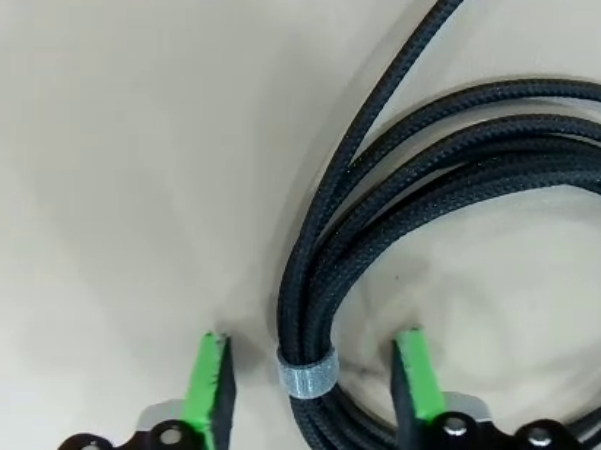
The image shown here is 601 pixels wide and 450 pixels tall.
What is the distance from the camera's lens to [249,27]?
0.385 ft

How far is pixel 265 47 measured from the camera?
0.12 m

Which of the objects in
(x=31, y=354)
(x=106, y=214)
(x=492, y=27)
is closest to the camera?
(x=492, y=27)

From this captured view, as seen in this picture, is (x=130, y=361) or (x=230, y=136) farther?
(x=130, y=361)

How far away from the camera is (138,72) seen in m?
0.12

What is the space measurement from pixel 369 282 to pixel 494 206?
3.9 centimetres

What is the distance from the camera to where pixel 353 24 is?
0.12 meters

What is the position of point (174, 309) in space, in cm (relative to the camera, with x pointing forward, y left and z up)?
(14.8, 3.6, -2.4)

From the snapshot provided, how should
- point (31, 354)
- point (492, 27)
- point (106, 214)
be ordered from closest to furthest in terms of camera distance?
point (492, 27) < point (106, 214) < point (31, 354)

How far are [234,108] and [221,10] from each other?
2.4 centimetres

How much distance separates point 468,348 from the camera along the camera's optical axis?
147 millimetres

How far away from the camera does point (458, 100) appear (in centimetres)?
11.8

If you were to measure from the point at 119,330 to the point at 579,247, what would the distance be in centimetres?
13.6

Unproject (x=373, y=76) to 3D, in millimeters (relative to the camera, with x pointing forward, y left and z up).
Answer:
(120, -17, 35)

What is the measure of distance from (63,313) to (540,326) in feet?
0.47

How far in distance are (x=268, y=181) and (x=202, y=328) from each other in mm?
49

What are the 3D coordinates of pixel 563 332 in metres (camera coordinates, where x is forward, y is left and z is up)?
(0.144, -0.079, -0.032)

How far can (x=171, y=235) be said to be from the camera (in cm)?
13.9

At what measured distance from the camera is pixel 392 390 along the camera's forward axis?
14.3 cm

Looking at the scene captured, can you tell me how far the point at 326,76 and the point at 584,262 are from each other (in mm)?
87

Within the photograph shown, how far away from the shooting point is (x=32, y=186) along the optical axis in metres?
0.14

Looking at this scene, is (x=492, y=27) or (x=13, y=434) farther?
(x=13, y=434)
